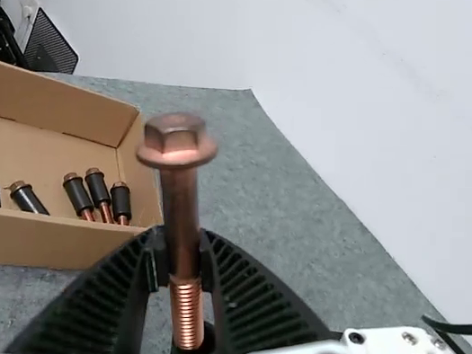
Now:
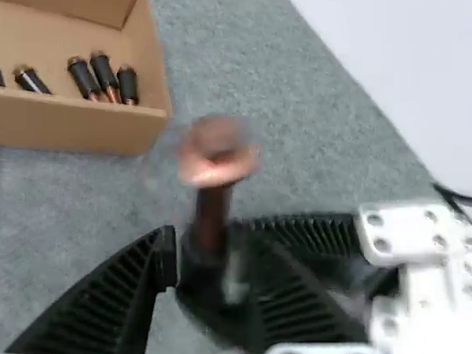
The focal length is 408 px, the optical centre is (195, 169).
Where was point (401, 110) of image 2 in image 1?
[384, 227]
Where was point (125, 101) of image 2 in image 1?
[117, 217]
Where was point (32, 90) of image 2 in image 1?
[27, 205]
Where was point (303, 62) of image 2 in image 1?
[287, 179]
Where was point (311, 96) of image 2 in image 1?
[296, 212]
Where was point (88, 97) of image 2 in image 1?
[81, 213]
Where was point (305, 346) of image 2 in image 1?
on the gripper
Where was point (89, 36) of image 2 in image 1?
[86, 154]
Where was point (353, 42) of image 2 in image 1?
[333, 162]
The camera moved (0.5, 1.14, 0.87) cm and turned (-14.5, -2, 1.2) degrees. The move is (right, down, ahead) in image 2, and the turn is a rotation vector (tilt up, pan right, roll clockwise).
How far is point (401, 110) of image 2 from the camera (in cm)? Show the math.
Same point in image 1: (384, 227)
Lens distortion: small
With the camera's turn undone = (384, 227) rotated by (14.5, 2, -1.2) degrees = (401, 119)
Shift in y = 119 - 110 = 9 px, too small to triangulate
Depth ~ 62.2 cm
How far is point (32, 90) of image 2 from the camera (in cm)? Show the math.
Same point in image 1: (27, 205)
Lens distortion: small
With the camera's turn undone = (27, 205) rotated by (14.5, 2, -1.2) degrees = (42, 105)
Shift in y = 105 - 90 = 15 px
Pixels from centre = 105 - 169 = -64 px
Depth = (focal length * move down - pixels from centre * move ahead) / shift = (408 * 1.14 - (-64) * 0.87) / 15 = (465.12 - (-55.68)) / 15 = 520.8 / 15 = 34.7 cm
